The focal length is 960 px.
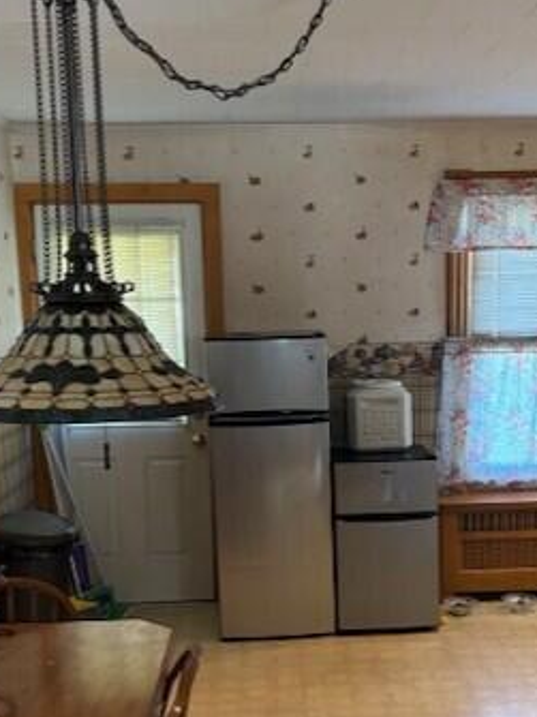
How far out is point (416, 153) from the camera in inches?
190

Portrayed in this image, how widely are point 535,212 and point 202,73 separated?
1910mm

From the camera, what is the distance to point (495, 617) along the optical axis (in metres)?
4.42

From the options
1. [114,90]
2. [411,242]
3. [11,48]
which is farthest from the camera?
[411,242]

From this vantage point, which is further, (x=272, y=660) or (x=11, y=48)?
(x=272, y=660)

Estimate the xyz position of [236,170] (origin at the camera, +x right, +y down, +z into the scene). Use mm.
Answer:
(-149, -913, 4860)

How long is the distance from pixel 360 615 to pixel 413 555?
0.37 meters

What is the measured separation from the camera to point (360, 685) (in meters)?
3.74

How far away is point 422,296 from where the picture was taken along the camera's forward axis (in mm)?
4862

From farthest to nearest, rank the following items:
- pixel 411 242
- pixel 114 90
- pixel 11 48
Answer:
pixel 411 242 > pixel 114 90 > pixel 11 48

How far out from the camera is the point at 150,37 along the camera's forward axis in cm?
321

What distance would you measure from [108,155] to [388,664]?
274 centimetres

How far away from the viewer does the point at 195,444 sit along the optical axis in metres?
4.82

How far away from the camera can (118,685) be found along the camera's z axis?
7.09ft

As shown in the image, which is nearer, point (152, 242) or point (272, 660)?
point (272, 660)

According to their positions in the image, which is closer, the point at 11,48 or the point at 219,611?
the point at 11,48

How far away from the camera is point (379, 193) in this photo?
4845 millimetres

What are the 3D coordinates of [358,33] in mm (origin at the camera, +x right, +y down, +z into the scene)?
(293, -1028, 3168)

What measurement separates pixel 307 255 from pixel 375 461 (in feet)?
3.84

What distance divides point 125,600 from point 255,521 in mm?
1057

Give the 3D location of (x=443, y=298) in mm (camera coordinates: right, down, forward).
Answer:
(892, -300, 4856)

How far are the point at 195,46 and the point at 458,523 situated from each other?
2.52 metres

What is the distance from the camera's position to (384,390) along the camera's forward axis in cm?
448
